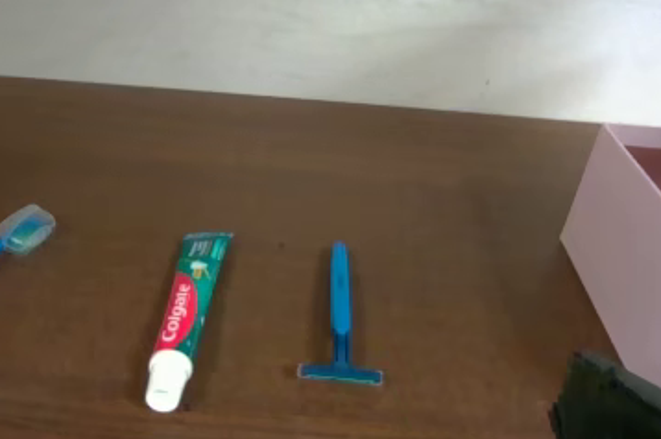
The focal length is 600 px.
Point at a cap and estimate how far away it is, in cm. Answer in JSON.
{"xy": [170, 367], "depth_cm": 28.6}
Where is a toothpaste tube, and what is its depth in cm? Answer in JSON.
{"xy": [204, 246], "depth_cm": 38.0}
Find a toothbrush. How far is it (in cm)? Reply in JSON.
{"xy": [26, 227], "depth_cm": 39.1}
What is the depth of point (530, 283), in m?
0.39
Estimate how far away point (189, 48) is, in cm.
61.4
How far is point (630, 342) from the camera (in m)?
0.32
